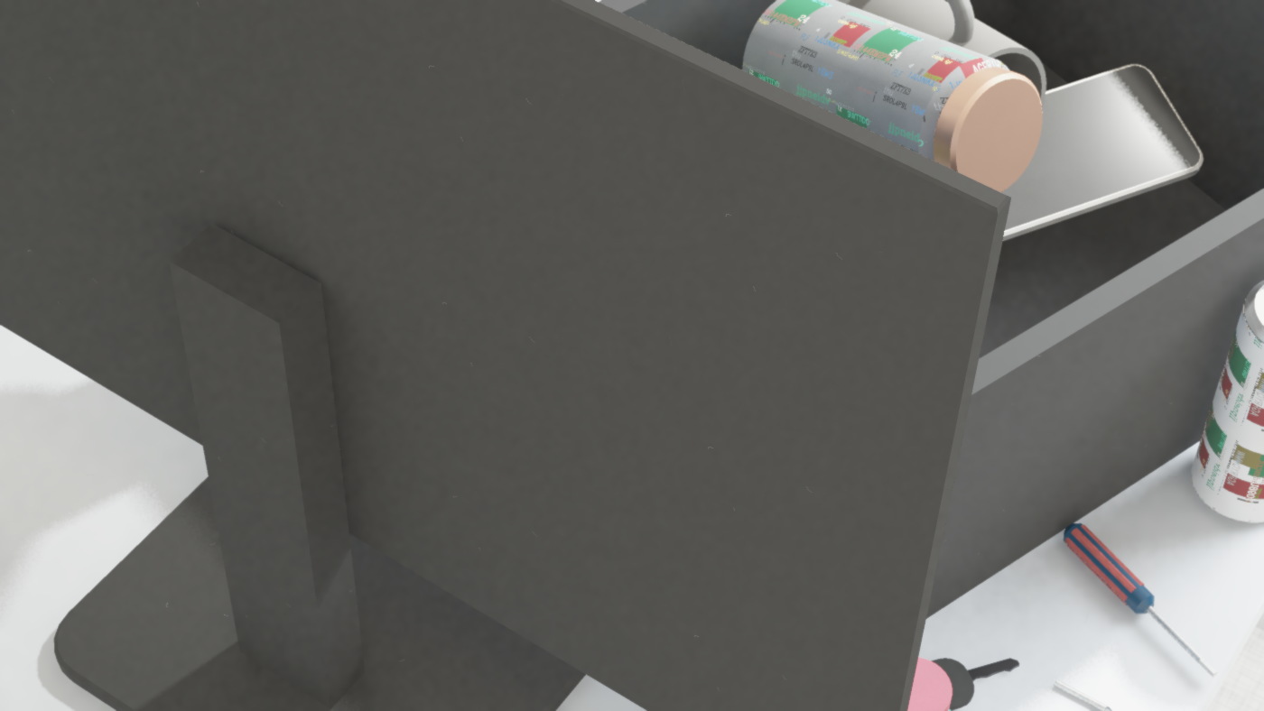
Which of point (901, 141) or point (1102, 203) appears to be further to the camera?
point (1102, 203)

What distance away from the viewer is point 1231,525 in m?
1.206

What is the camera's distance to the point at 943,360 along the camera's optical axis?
28.96 inches

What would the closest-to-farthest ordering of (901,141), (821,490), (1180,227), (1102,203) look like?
(821,490), (901,141), (1102,203), (1180,227)

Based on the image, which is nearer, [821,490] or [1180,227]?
[821,490]

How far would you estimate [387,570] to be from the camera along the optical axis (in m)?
1.165

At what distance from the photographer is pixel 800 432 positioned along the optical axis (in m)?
0.803

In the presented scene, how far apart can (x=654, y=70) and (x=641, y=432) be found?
0.572ft

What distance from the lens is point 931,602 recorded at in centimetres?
115.6

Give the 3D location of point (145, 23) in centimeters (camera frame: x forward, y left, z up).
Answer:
(87.9, 17.8, 12.2)

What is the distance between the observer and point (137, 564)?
116.4cm

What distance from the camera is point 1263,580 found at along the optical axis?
3.887 feet

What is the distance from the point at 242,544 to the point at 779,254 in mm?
391

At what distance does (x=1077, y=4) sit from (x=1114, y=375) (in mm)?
330

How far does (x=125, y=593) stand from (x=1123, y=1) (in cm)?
63.1

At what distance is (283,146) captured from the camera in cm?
87.8

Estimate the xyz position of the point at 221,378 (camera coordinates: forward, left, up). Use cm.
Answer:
(96.5, 16.5, -0.9)
